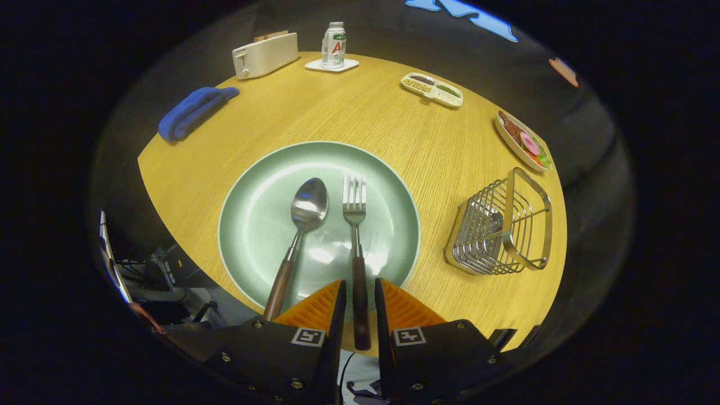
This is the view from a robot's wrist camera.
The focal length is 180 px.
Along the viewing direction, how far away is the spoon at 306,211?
18.1 cm
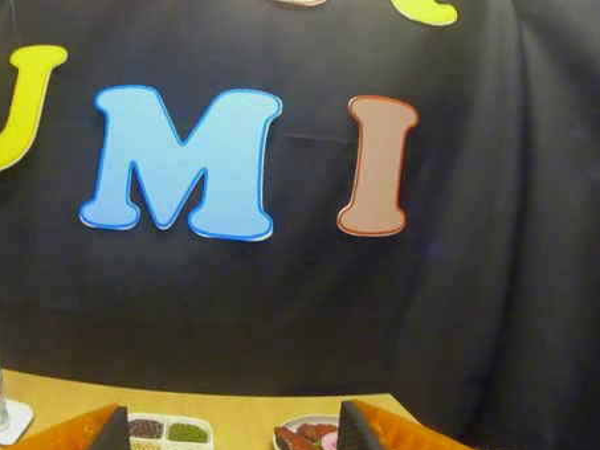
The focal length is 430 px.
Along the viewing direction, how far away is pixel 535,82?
74.7 cm
